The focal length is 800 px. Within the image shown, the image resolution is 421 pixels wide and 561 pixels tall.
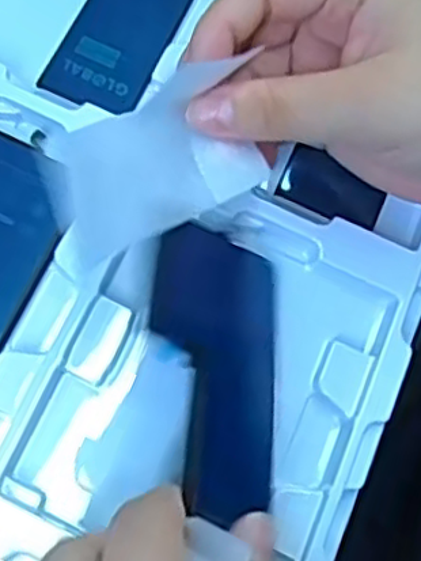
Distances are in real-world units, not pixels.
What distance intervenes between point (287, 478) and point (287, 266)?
0.074 m

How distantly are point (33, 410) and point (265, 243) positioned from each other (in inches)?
4.03

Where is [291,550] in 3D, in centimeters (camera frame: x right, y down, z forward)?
(2.5, 8.5, 27.2)

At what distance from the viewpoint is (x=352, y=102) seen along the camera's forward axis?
0.792 ft

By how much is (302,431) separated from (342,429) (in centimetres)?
1.4

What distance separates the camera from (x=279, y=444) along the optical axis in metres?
0.283

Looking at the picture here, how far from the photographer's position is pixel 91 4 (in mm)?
312

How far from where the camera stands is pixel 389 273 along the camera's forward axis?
0.958 feet

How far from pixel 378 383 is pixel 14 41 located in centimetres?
18.8

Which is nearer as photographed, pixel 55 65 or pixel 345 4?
pixel 345 4

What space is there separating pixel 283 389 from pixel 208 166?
8.4 cm

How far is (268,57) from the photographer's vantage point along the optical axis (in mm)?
278

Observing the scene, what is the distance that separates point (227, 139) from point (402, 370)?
0.330 feet

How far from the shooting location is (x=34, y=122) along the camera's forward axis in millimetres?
300

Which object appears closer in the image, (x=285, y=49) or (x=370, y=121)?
(x=370, y=121)

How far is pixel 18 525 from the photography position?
0.858ft

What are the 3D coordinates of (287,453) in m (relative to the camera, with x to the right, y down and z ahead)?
(0.026, 0.057, 0.282)

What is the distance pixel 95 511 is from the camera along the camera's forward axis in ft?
0.885

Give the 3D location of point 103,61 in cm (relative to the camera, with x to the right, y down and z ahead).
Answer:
(-4.2, -8.6, 30.5)

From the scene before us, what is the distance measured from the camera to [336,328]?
0.978 ft
